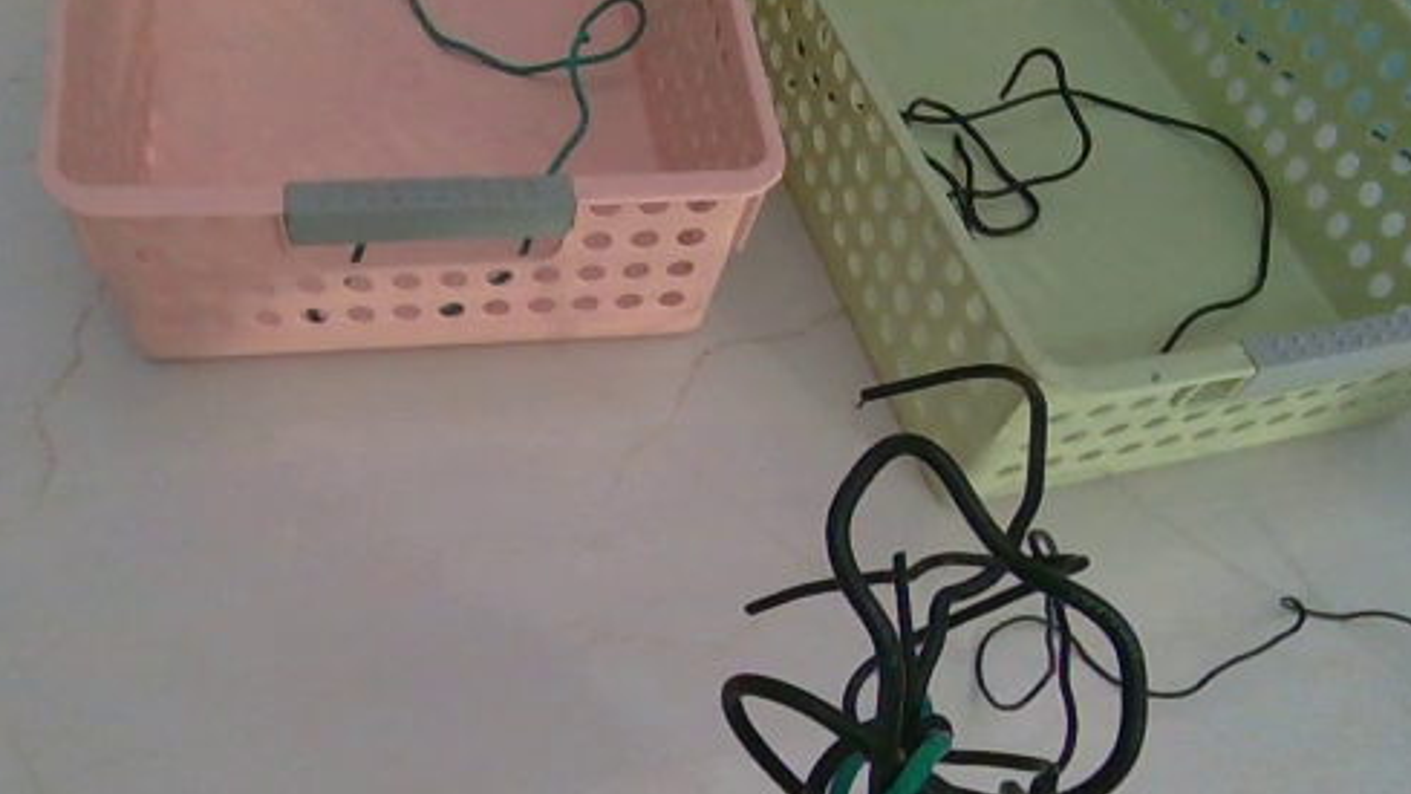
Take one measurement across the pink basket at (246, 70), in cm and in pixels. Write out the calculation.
Real size ~ 20.6 cm
Opposite edges: (47, 114), (771, 114)
Apparent size = 771 - 47 = 724 px
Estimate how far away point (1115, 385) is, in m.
0.30
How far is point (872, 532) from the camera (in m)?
0.37
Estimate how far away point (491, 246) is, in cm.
33.5
